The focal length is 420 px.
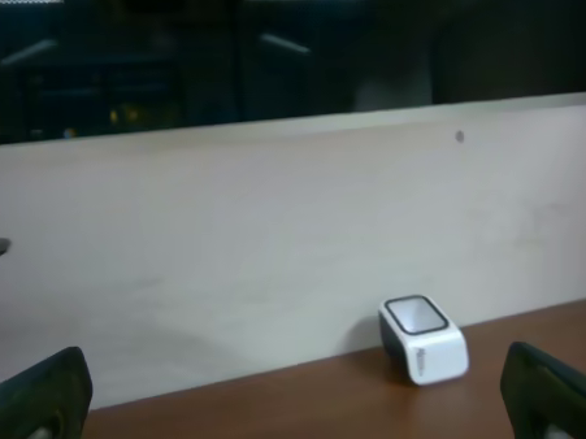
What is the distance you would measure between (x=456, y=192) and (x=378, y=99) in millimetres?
209

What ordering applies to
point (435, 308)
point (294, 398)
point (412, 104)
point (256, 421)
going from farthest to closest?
point (412, 104), point (435, 308), point (294, 398), point (256, 421)

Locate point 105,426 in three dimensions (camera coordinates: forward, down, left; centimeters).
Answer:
(56.1, 27.6, 24.9)

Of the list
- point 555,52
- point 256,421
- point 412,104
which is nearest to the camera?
point 256,421

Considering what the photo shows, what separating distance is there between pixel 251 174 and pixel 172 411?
0.352 meters

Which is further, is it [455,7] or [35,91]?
[455,7]

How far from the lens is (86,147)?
1.914 feet

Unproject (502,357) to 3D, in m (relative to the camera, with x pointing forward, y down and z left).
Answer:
(0.624, 0.207, -0.313)

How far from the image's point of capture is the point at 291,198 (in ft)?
2.142

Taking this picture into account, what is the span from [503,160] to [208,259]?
531mm

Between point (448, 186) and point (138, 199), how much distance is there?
1.634ft

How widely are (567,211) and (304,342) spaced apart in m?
0.546

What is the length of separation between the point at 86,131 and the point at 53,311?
25.4 cm

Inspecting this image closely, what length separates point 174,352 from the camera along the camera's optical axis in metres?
0.635

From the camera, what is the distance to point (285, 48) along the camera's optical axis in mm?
636

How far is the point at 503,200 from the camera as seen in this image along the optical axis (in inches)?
29.17

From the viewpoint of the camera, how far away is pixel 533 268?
0.772m

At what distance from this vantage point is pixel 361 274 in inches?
27.22

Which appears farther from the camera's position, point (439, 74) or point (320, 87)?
point (439, 74)

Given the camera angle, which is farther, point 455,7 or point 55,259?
point 455,7

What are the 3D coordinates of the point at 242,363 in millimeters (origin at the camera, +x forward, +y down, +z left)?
(661, 225, 79)

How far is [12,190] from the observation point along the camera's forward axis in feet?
1.859

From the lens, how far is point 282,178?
0.647m
